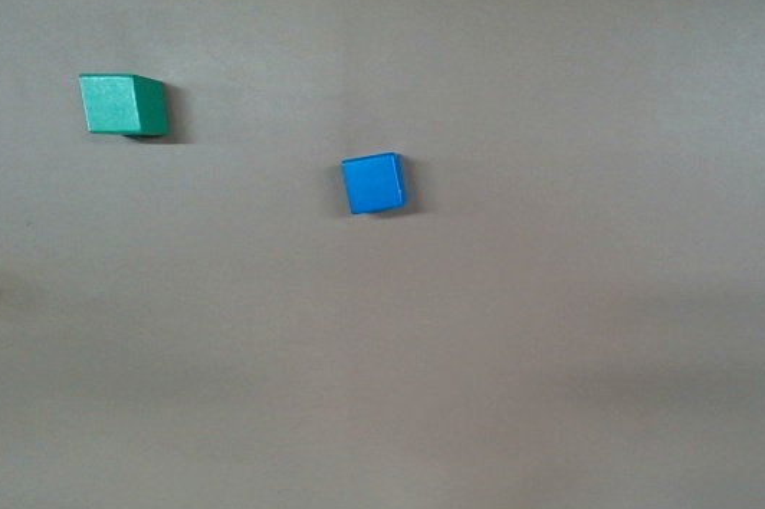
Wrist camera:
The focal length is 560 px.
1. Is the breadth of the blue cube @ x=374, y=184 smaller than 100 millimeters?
Yes.
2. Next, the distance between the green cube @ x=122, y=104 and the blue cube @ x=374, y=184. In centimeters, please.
23.3 centimeters.
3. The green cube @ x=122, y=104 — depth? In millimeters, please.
493 millimeters.
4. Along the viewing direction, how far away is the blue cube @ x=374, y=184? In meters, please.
0.518 meters.
